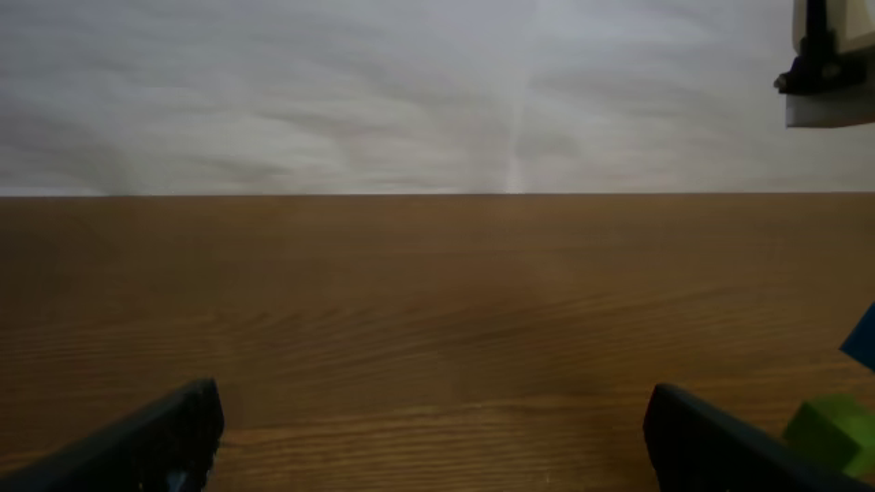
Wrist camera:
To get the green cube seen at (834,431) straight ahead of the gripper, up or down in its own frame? down
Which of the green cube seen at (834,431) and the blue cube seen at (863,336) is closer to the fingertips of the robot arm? the blue cube
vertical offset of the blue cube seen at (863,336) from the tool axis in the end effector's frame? down 3.6 cm
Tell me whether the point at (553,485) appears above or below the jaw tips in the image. below
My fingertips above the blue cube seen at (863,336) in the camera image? no
